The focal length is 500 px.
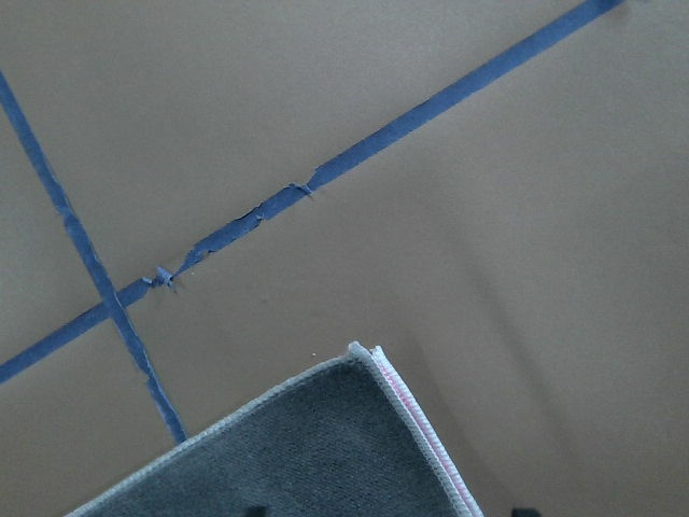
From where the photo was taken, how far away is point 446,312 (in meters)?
0.254

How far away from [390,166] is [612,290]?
0.125 metres

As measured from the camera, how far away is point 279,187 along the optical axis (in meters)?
0.270

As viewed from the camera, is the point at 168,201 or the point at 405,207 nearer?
the point at 405,207

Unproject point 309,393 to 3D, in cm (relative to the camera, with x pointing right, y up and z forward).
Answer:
(-1.9, -7.3, 26.4)

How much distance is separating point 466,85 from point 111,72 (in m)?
0.201

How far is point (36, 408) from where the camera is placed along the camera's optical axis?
11.62 inches

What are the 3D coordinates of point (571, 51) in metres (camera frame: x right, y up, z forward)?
(0.111, 0.101, 0.244)

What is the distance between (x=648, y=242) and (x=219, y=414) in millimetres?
237

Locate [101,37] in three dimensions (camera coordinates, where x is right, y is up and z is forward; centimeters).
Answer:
(-14.2, 12.8, 29.0)

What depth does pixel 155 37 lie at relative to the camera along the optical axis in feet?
0.931

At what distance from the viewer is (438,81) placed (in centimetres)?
25.5

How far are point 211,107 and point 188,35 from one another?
0.143 feet

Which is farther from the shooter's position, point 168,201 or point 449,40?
point 168,201

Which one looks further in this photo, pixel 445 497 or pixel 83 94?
pixel 83 94

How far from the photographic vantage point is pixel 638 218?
0.239 metres

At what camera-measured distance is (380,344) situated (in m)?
0.261

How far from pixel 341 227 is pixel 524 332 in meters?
0.107

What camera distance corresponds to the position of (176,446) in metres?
0.279

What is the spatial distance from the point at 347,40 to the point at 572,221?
0.487 feet

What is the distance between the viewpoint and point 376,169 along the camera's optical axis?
0.261 meters
